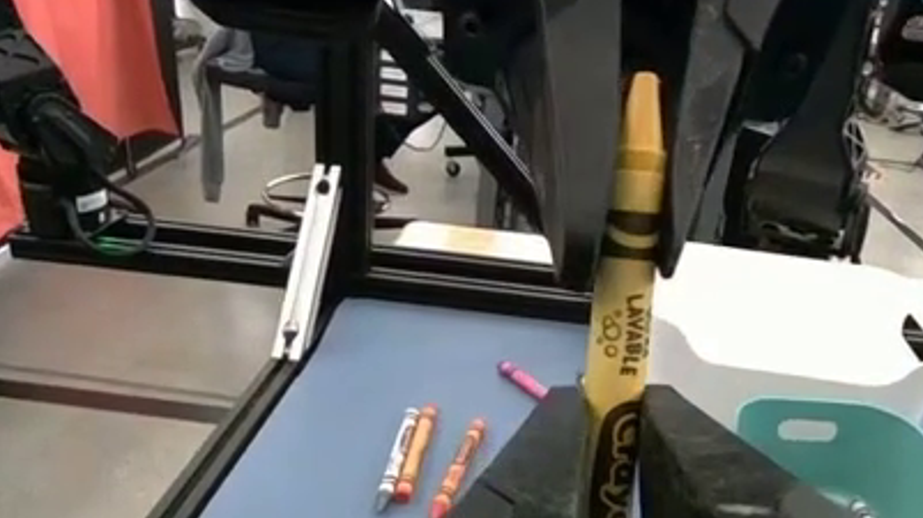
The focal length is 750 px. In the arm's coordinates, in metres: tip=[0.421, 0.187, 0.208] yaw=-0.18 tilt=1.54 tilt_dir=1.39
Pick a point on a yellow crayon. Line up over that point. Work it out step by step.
Yellow crayon: at (618, 367)
Spot straight below the gripper: (605, 434)
Offset right in the image ≈ 0.000 m
Offset up in the image ≈ -0.004 m
Image right, in the arm's axes = (cos(yaw), sin(yaw)) = (cos(-0.18), sin(-0.18)) = (0.984, -0.179)
Image up, in the arm's axes = (-sin(yaw), cos(yaw)) = (0.179, 0.984)
Move = offset right × image right + offset up × image up = 0.000 × (0.984, -0.179) + (-0.004) × (0.179, 0.984) = (-0.001, -0.004) m
New position = tip + move = (0.421, 0.187) + (-0.001, -0.004) = (0.420, 0.183) m
Length of the move = √((-0.001)² + (-0.004)²) = 0.004 m
Lined up already (within 0.02 m)? 0.004 < 0.02, so yes
